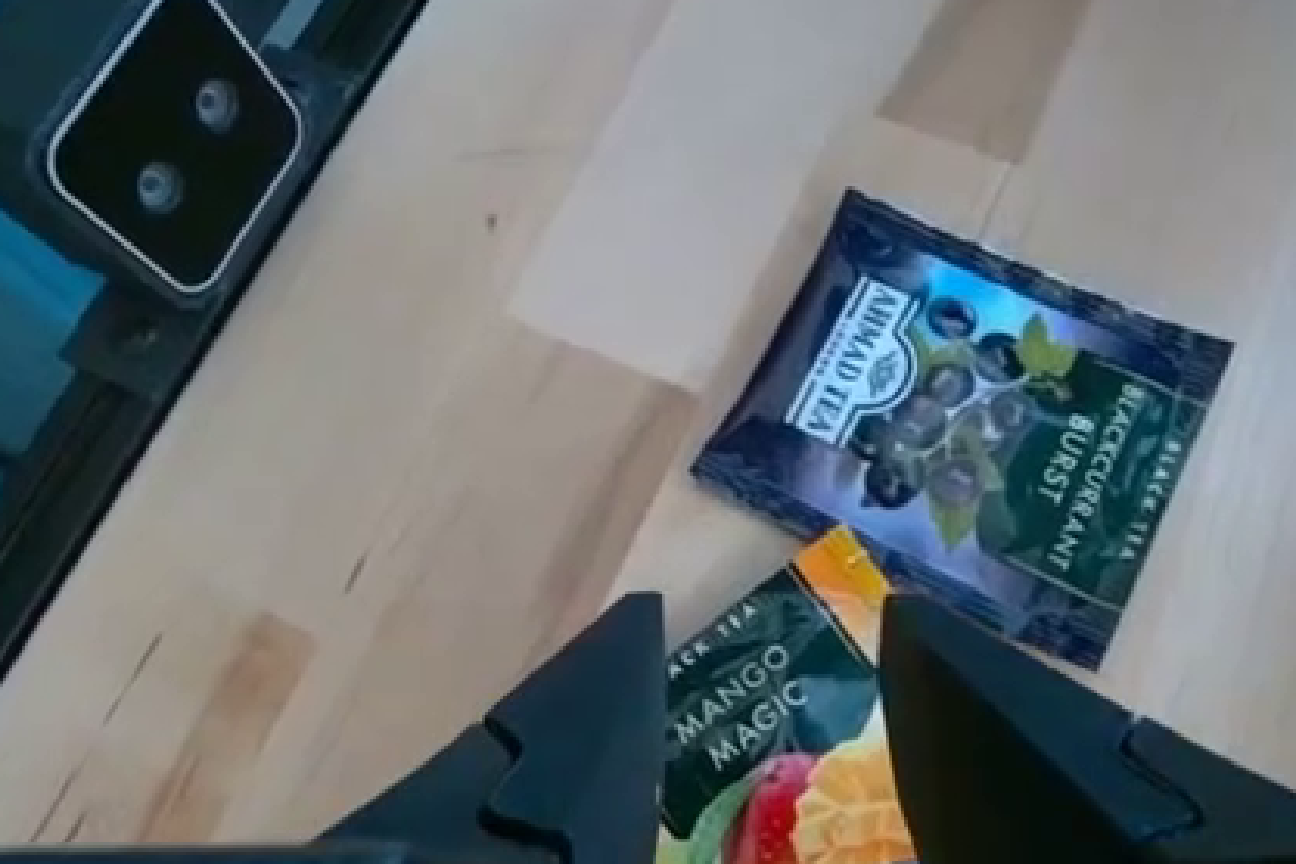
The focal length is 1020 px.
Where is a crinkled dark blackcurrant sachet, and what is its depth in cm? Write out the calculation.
Position in the image: (968, 414)
Opposite edges: (770, 343), (1163, 508)
Apparent size = sqrt((1163 - 770)^2 + (508 - 343)^2) = 426 px
Real size: about 7.4 cm
Depth = focal length * real size / apparent size = 1020 * 7.4 / 426 = 17.7 cm
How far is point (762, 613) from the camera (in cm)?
17.0
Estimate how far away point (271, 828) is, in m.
0.17
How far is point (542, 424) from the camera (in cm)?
18.6
